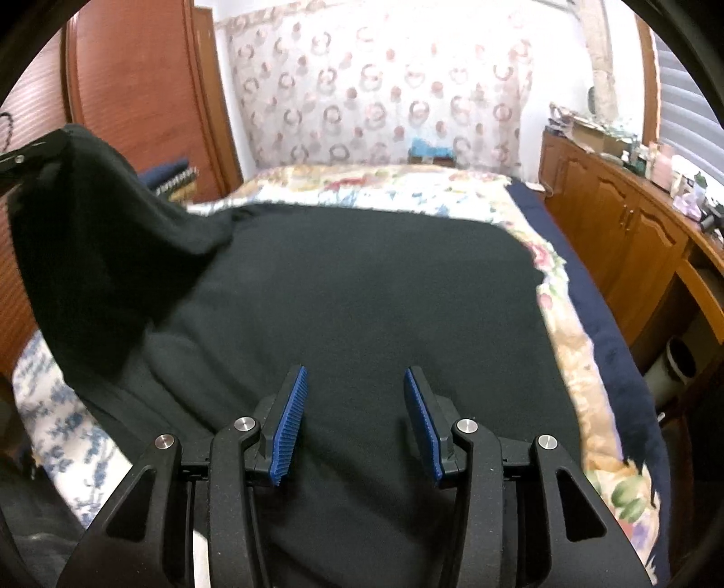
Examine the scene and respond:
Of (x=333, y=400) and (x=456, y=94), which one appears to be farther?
(x=456, y=94)

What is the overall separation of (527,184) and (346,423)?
7.316 ft

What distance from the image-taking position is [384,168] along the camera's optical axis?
4.345 feet

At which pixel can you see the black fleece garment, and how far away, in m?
(362, 294), 0.194 m

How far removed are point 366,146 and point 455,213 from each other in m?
1.859

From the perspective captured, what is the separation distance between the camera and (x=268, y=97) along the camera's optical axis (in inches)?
65.35

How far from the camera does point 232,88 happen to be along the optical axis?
63.15 inches

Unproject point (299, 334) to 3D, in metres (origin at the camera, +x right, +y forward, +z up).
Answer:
(-0.035, 0.175, -0.022)

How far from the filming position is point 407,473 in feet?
0.356

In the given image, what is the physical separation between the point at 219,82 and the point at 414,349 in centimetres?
244.4

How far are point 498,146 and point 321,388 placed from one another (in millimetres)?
2125

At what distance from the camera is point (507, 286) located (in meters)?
0.182

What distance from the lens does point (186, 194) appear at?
44.2 centimetres

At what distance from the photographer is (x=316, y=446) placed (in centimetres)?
12.3

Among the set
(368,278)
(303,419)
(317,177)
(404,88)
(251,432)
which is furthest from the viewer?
(404,88)

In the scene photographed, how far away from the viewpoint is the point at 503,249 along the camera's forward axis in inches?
8.67

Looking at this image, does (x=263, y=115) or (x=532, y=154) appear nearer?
(x=532, y=154)

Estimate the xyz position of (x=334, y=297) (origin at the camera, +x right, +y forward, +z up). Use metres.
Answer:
(-0.014, 0.196, 0.002)
